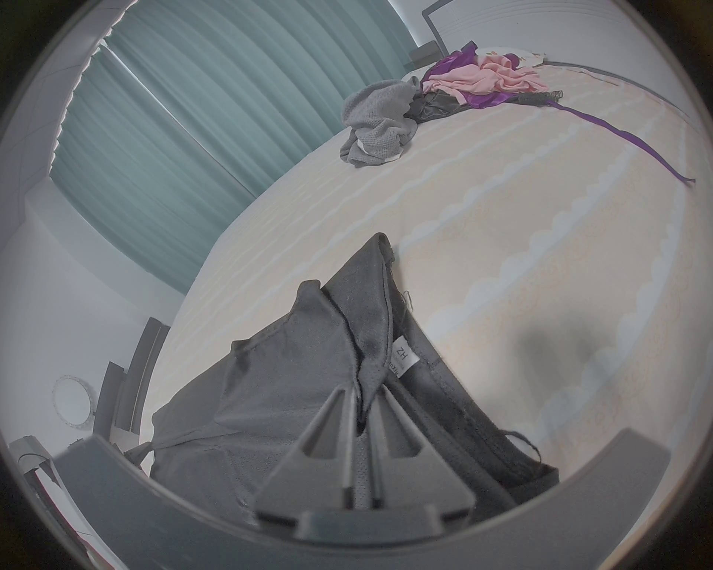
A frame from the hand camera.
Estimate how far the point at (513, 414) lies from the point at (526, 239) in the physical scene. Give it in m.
0.107 m
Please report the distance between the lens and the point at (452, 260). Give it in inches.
5.0 in
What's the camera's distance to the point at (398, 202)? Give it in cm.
19.9 cm
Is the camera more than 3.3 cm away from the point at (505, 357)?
yes
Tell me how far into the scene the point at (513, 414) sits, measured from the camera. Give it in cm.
6.3 cm
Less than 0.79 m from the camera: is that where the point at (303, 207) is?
yes
